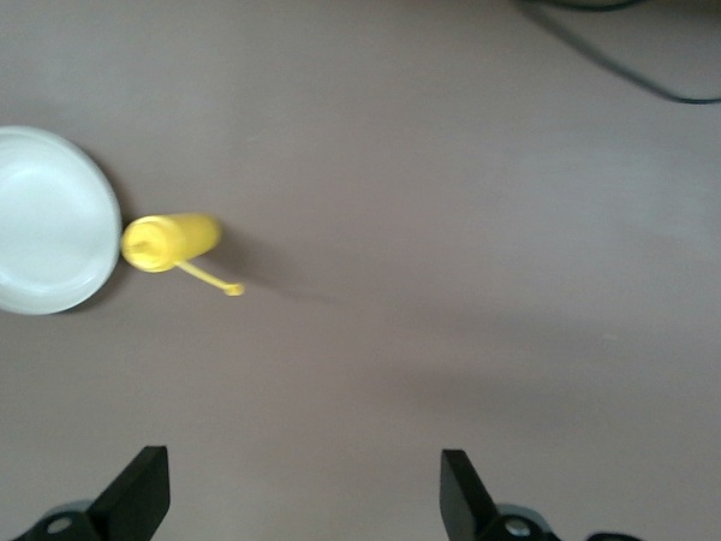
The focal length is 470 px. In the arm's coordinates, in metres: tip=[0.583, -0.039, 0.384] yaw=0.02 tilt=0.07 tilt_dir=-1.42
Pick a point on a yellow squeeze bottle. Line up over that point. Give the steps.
Yellow squeeze bottle: pixel (159, 243)
Spot straight below the gripper: (323, 282)
Gap right in the picture ≈ -0.132 m
Gap up in the picture ≈ 0.059 m
Picture right, in the arm's axes = (cos(yaw), sin(yaw)) = (cos(0.02), sin(0.02)) = (1.000, 0.020)
Picture up, in the arm's axes = (-sin(yaw), cos(yaw)) = (-0.020, 1.000)
Move = gap right × picture right + gap up × picture up = -0.132 × (1.000, 0.020) + 0.059 × (-0.020, 1.000) = (-0.133, 0.056) m
Goal = tip + move = (0.583, -0.039) + (-0.133, 0.056) = (0.450, 0.017) m
Length of the move = √((-0.133)² + 0.056²) = 0.144 m
Lined up before moving (within 0.02 m)? 0.144 ≥ 0.02, so no
